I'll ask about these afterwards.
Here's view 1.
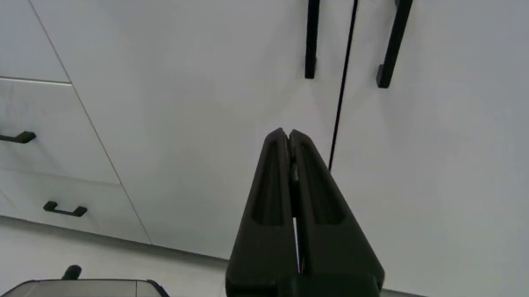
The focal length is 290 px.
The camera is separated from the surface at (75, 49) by 14.4 inches.
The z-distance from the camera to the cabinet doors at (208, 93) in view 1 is 14.5 inches.
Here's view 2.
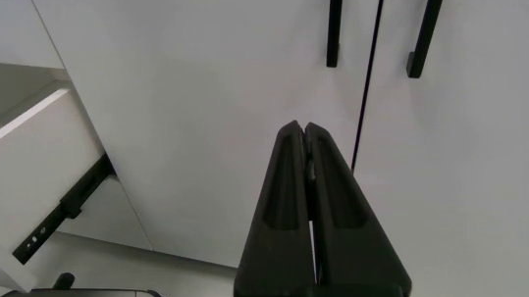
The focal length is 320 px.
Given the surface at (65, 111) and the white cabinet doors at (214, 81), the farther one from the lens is the surface at (65, 111).
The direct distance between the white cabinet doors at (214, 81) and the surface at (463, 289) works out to 20.6 inches.
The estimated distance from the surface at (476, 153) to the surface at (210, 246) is 19.4 inches.
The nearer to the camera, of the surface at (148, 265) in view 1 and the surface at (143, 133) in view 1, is the surface at (143, 133) in view 1.
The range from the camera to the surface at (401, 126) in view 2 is 13.7 inches.
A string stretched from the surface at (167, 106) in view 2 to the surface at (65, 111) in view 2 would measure 6.3 inches.
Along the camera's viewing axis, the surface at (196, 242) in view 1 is 25.5 inches out.
